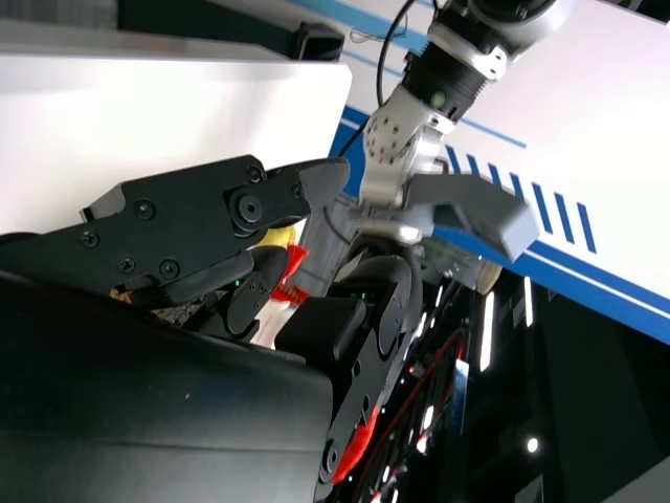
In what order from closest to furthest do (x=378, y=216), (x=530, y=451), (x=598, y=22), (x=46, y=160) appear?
(x=46, y=160) < (x=378, y=216) < (x=598, y=22) < (x=530, y=451)

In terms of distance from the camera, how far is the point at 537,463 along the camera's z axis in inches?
106.92

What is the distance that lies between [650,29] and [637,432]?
7.394ft

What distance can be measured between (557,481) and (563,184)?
2365 millimetres

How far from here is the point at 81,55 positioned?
0.639ft

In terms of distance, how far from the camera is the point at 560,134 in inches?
34.46

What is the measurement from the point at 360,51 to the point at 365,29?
0.048m

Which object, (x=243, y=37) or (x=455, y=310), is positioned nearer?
(x=243, y=37)

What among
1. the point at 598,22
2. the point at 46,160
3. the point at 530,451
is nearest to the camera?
the point at 46,160

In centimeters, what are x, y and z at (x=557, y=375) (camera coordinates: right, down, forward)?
(159.4, 87.9, 297.2)

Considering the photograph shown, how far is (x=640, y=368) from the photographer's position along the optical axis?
2403 mm

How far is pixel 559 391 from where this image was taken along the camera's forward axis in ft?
9.423

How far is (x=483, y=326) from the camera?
4012mm

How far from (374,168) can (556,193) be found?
70.1 cm

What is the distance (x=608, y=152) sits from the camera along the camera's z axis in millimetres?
861

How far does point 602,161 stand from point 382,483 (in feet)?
11.802

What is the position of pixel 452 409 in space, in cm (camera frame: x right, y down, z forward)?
(98.2, 132.1, 351.6)

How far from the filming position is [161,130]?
11.03 inches

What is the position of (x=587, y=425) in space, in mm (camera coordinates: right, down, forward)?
(1537, 1054, 2510)

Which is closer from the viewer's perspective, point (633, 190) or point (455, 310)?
point (633, 190)

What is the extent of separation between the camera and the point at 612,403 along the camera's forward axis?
2435 mm

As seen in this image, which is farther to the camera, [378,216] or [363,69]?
[363,69]

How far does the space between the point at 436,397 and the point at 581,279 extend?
10.255ft
